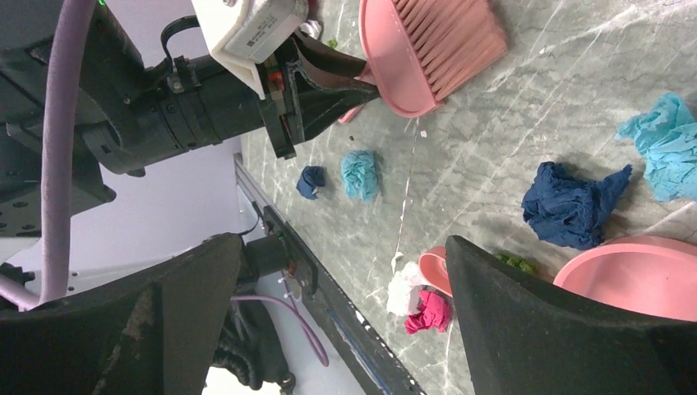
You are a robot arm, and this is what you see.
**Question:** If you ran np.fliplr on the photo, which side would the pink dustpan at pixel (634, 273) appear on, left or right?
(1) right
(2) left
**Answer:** 2

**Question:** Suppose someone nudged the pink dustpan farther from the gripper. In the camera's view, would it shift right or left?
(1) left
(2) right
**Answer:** 2

